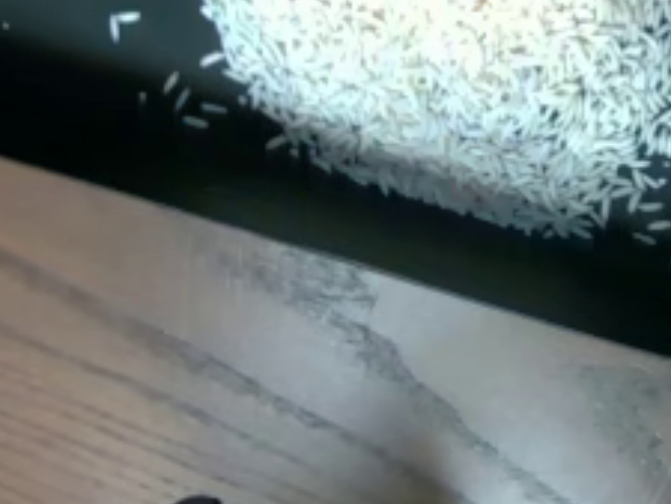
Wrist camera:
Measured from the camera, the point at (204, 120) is 10.5 inches away.
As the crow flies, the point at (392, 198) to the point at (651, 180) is 2.7 inches.
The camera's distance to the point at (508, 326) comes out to 10.5 inches.
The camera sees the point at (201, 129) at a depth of 10.5 inches.
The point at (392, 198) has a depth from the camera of 10.1 inches.
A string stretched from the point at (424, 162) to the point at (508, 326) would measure 2.0 inches.
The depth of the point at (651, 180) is 9.5 inches.
